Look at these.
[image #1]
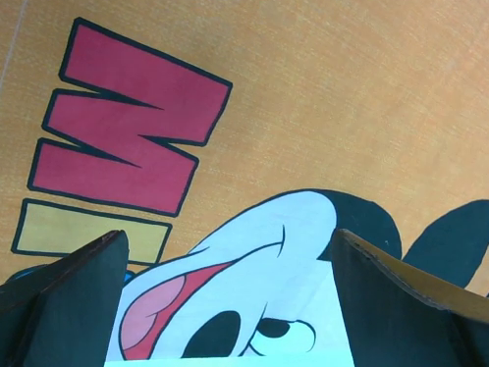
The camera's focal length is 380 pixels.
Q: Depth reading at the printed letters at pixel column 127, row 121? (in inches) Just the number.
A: 6.6
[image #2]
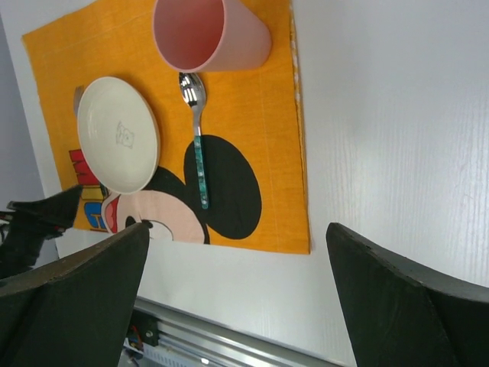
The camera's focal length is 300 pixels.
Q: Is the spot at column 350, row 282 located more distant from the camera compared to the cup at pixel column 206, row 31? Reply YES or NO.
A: NO
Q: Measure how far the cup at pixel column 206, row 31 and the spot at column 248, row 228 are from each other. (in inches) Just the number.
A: 10.6
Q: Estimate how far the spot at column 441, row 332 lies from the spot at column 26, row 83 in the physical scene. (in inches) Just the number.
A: 32.0
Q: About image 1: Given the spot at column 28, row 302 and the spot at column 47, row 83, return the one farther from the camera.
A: spot at column 47, row 83
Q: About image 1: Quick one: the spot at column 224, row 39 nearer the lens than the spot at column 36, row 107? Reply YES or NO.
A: NO
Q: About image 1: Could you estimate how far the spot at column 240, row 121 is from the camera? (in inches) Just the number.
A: 7.6
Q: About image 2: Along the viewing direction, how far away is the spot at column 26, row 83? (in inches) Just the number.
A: 25.2
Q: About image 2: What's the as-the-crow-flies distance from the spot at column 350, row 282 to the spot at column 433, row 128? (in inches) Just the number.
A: 10.4
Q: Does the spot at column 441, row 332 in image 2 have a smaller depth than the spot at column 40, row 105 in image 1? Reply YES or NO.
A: YES
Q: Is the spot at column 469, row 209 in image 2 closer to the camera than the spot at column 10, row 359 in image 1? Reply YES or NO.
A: NO
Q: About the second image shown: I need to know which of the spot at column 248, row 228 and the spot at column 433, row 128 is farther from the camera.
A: spot at column 248, row 228
